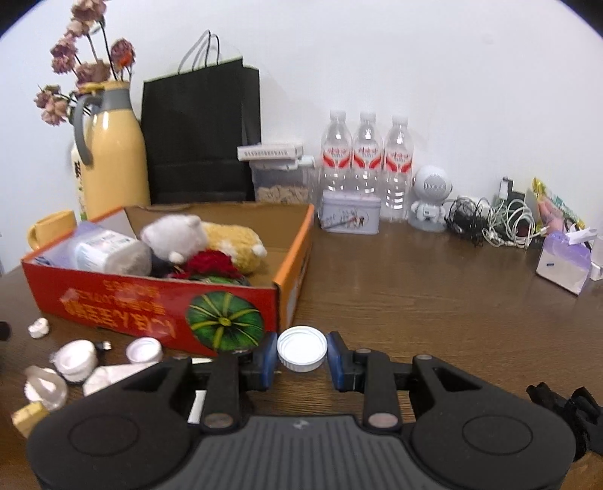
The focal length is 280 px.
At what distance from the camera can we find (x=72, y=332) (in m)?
0.211

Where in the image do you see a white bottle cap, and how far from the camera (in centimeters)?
(302,349), 11.9 centimeters

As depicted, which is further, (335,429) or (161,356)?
(161,356)

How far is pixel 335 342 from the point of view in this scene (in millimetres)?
119

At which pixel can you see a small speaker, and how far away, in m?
(430, 200), 0.515 m

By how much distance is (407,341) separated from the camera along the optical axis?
22.9 centimetres

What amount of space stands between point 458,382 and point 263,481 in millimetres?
65

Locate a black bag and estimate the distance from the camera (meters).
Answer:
(202,136), 0.467 meters

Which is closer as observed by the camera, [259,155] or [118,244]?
[118,244]

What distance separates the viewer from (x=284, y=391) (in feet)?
0.594

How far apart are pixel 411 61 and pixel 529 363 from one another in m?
0.587

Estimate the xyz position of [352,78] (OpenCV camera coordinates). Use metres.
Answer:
(0.105, -0.403, 0.478)

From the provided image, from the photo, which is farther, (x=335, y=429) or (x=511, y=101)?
(x=511, y=101)

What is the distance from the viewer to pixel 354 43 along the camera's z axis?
0.437 metres

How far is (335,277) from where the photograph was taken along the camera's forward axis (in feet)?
1.102

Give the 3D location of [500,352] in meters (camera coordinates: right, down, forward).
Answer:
(0.184, 0.075, 0.205)

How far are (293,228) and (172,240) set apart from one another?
0.182 m

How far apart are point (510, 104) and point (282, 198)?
1.909ft

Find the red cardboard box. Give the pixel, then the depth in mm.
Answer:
(151,305), 188 mm

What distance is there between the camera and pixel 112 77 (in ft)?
1.263

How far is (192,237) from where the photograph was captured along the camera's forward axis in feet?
0.831

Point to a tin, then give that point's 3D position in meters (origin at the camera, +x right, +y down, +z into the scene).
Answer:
(351, 217), at (0.085, -0.095, 0.475)
